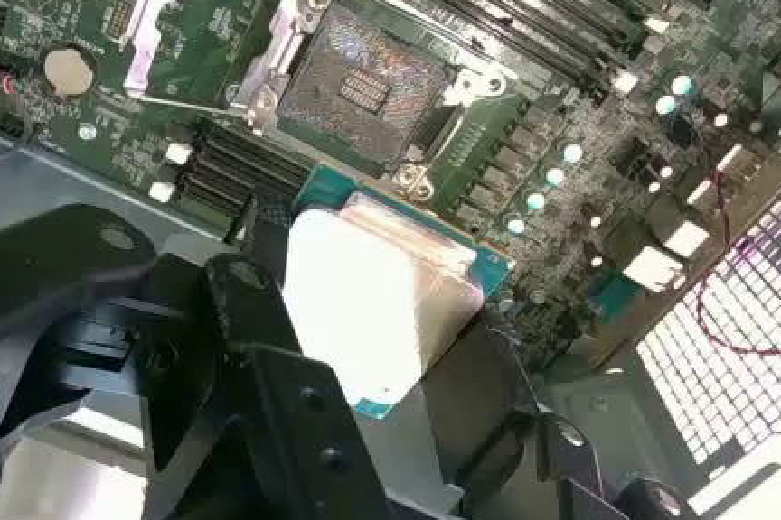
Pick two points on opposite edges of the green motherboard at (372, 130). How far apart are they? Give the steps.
True size ≈ 31.9 cm
Endpoints: (37, 130), (772, 130)
Size in pixels = 772 - 37 = 735 px
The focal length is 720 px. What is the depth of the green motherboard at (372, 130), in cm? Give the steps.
Distance from the camera = focal length * true size / size in pixels = 720 * 31.9 / 735 = 31.2 cm
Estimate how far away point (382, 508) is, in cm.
7.5
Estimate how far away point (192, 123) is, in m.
0.311
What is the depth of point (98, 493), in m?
0.394
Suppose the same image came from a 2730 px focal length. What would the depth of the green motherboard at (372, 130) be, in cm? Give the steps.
Distance from the camera = focal length * true size / size in pixels = 2730 * 31.9 / 735 = 118.5 cm
